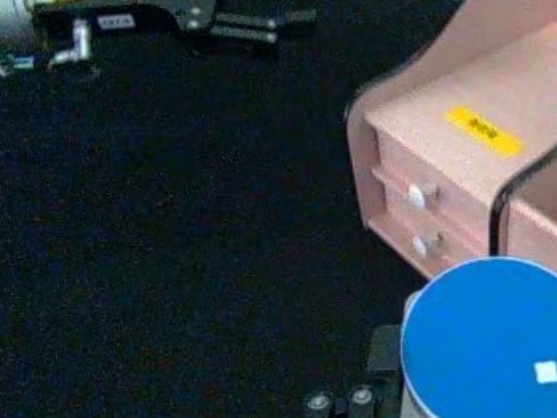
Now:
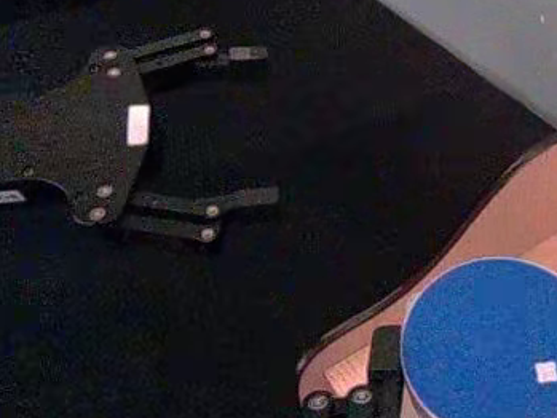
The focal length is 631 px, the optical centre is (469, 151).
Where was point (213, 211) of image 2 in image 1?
[271, 24]
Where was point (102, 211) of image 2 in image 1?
[197, 22]
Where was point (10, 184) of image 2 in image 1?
[127, 7]
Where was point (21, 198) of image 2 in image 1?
[132, 23]
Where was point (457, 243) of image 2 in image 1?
[445, 31]
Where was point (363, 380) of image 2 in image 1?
[390, 117]
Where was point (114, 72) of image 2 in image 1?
out of view
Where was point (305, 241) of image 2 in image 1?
[318, 104]
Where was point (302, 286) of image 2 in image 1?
[321, 129]
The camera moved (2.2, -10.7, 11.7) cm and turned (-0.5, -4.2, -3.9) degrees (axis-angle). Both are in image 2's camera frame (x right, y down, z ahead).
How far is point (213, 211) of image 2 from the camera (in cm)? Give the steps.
Same point in image 1: (271, 24)
Lens distortion: small
Without the rotation = (271, 24) rotated by (0.5, 4.2, 3.9) degrees = (329, 9)
Shift in y = 9 - 211 = -202 px
Pixels from centre = 9 - 151 = -142 px
Depth = (focal length * move down - pixels from centre * move ahead) / shift = (631 * (-10.7) - (-142) * 11.7) / (-202) = (-6751.7 - (-1661.4)) / (-202) = -5090.3 / (-202) = 25.2 cm
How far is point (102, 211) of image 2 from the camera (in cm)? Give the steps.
Same point in image 1: (197, 22)
Lens distortion: small
Without the rotation = (197, 22) rotated by (0.5, 4.2, 3.9) degrees = (259, 4)
Shift in y = 4 - 211 = -207 px
Pixels from centre = 4 - 151 = -147 px
Depth = (focal length * move down - pixels from centre * move ahead) / shift = (631 * (-10.7) - (-147) * 11.7) / (-207) = (-6751.7 - (-1719.9)) / (-207) = -5031.8 / (-207) = 24.3 cm
